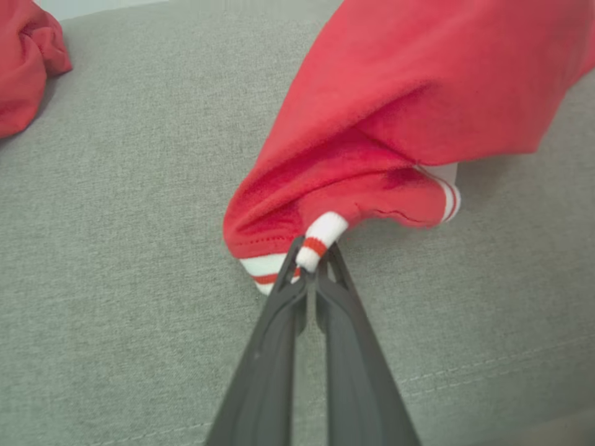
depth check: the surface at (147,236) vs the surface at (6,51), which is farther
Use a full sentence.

Of the surface at (147,236) and the surface at (6,51), the camera is farther from the surface at (6,51).

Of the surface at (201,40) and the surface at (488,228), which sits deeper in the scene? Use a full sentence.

Between the surface at (488,228) and the surface at (201,40), the one that lies farther from the camera is the surface at (201,40).

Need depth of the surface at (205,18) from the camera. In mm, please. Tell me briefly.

The depth at the surface at (205,18) is 306 mm.

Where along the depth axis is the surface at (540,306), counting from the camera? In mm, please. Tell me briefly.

The depth at the surface at (540,306) is 141 mm.

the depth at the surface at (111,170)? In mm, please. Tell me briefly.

The surface at (111,170) sits 185 mm from the camera.

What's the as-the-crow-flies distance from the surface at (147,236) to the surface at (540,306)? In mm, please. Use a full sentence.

The surface at (147,236) and the surface at (540,306) sit about 206 mm from each other.

